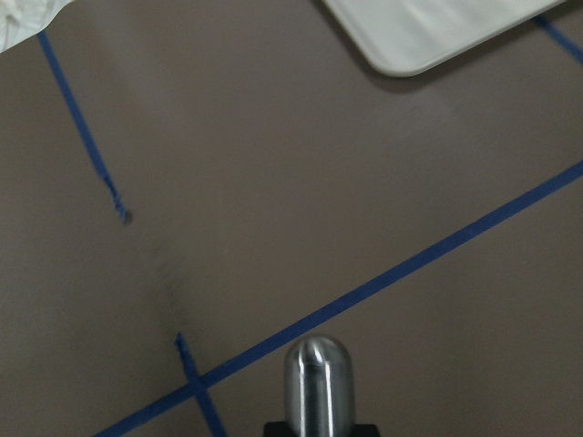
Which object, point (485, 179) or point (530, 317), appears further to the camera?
point (485, 179)

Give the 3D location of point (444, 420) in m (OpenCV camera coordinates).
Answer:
(0.101, 0.131, 0.278)

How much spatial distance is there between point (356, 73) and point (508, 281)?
207 mm

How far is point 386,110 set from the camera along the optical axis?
0.35 m

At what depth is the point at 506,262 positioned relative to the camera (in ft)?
0.99

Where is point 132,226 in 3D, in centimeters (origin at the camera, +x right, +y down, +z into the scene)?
(-13.3, 0.4, 35.3)

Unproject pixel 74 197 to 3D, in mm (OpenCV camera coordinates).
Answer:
(-190, -21, 369)

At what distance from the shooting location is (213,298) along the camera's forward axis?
325 millimetres

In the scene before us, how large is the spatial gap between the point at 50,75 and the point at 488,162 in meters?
0.41

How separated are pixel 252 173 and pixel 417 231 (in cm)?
13.9

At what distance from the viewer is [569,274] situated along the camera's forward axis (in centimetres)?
29.4

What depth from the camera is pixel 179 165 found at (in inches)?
14.31

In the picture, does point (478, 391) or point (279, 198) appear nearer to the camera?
point (478, 391)

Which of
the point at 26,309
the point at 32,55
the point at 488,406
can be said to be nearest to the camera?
the point at 488,406

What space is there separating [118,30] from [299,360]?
1.323ft

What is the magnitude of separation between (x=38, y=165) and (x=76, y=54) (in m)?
0.12

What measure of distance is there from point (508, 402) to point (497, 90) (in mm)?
235

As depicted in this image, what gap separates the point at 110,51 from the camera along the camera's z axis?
413 millimetres

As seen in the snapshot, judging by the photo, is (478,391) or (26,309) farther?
(26,309)

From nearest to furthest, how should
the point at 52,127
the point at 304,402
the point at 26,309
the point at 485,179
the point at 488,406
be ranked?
1. the point at 304,402
2. the point at 488,406
3. the point at 485,179
4. the point at 26,309
5. the point at 52,127

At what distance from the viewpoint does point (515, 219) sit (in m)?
0.31

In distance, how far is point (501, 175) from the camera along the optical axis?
0.32m

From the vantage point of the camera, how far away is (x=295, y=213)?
0.34 metres
